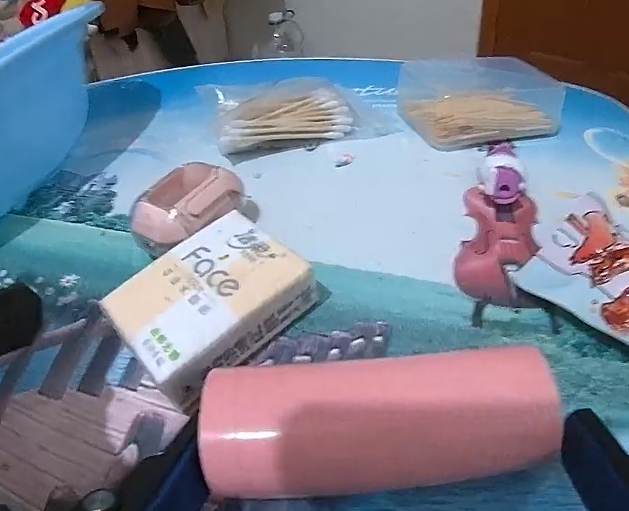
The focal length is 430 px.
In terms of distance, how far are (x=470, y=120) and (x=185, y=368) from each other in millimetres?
197

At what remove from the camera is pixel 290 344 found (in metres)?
0.14

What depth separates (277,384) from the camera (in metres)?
0.10

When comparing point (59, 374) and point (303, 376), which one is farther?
point (59, 374)

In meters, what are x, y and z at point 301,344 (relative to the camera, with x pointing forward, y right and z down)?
(0.143, -0.005, 0.030)

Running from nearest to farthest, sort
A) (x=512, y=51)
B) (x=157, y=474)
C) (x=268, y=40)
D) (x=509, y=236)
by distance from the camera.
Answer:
(x=157, y=474) < (x=509, y=236) < (x=512, y=51) < (x=268, y=40)

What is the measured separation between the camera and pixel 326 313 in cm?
15.2

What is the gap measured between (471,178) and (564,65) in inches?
56.46

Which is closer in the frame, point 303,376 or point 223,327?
point 303,376

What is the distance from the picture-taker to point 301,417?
0.09 metres

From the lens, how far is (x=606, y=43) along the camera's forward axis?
1097 millimetres

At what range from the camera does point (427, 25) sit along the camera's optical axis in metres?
1.35

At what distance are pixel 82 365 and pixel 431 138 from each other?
20.3cm

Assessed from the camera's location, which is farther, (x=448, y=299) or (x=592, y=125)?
(x=592, y=125)

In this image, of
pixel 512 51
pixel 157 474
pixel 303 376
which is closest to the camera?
pixel 157 474

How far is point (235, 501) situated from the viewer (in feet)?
0.35

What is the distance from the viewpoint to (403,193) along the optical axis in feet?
0.65

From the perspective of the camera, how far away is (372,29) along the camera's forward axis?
1.43m

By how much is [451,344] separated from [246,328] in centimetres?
6.7

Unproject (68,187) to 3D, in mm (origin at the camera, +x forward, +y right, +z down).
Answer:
(247, -163, -46)

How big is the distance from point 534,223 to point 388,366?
0.12m

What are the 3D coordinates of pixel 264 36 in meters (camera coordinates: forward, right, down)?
(1.580, -0.233, -0.883)
